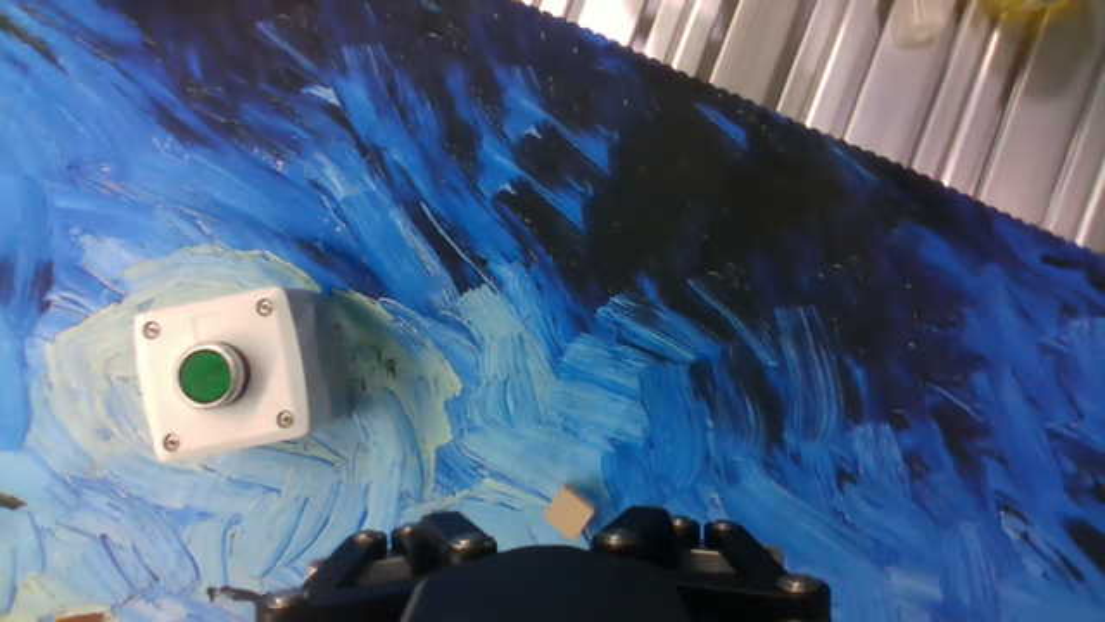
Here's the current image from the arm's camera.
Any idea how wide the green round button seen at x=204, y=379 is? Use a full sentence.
From the image, the width of the green round button seen at x=204, y=379 is estimated at 22mm.
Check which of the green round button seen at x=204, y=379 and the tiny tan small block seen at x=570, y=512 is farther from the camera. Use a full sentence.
Of the pair the green round button seen at x=204, y=379 and the tiny tan small block seen at x=570, y=512, the one farther out is the tiny tan small block.
